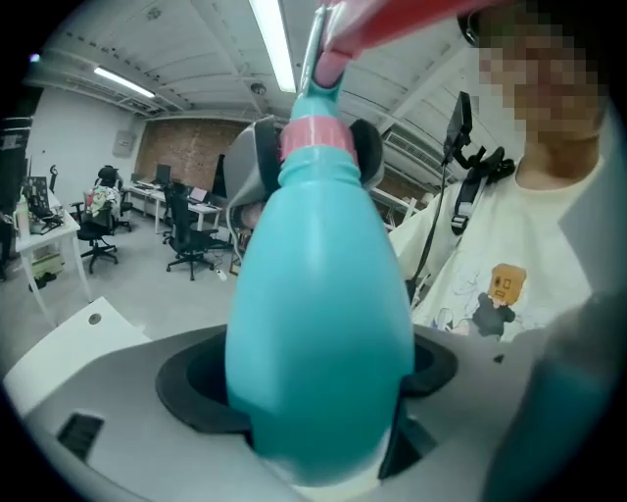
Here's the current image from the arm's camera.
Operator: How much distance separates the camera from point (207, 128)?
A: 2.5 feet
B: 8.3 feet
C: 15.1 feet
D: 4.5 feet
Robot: B
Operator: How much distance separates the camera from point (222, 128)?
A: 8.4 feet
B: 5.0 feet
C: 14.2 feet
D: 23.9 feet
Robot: A
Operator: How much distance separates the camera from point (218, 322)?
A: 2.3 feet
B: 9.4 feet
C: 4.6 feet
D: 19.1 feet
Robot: C
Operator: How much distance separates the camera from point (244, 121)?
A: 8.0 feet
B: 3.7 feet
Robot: A
